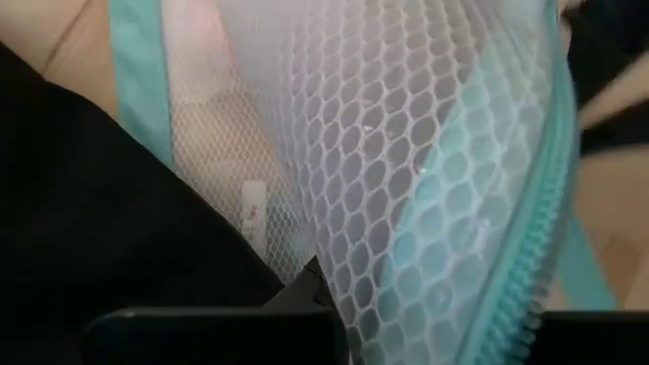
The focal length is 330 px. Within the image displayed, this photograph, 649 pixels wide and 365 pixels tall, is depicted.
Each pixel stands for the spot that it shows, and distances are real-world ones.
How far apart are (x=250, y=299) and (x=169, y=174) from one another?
0.223 feet

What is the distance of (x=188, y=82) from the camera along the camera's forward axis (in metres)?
0.168

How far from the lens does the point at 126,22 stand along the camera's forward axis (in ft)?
0.558

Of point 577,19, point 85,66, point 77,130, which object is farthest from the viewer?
point 85,66

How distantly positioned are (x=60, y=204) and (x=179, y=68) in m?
0.084

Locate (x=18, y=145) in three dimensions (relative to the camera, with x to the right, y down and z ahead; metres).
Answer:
(-0.124, -0.016, 0.131)

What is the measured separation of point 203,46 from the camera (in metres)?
0.168

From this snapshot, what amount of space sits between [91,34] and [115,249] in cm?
12.1

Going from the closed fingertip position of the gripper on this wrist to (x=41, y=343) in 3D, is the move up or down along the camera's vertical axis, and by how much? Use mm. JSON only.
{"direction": "down", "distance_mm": 41}

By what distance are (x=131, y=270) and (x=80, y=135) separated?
0.211ft

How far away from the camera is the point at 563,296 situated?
0.185 m

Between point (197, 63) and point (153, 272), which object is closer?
point (153, 272)

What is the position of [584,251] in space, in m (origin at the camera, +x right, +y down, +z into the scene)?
(0.155, 0.040, 0.196)

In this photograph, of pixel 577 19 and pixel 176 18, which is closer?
pixel 577 19

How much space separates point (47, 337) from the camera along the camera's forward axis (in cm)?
12.4

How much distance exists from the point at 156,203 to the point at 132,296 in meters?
0.039

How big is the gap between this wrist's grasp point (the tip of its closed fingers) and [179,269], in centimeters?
8.0

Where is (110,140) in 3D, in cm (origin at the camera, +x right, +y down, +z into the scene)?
(-9.8, -2.0, 14.7)

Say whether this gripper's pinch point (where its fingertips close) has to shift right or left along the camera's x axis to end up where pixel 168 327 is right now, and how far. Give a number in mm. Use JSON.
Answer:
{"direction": "left", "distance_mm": 27}

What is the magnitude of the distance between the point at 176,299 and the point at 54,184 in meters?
0.068

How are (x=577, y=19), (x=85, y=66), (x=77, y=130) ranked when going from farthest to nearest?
(x=85, y=66) > (x=77, y=130) > (x=577, y=19)

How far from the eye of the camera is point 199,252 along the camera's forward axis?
14.4 cm

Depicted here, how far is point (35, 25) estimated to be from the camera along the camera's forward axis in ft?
0.564

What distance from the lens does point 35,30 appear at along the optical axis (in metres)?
0.172

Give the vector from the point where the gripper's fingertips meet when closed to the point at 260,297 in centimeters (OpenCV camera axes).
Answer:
(-4.0, 3.1, 3.6)

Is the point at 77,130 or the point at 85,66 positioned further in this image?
the point at 85,66

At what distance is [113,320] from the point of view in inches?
1.35
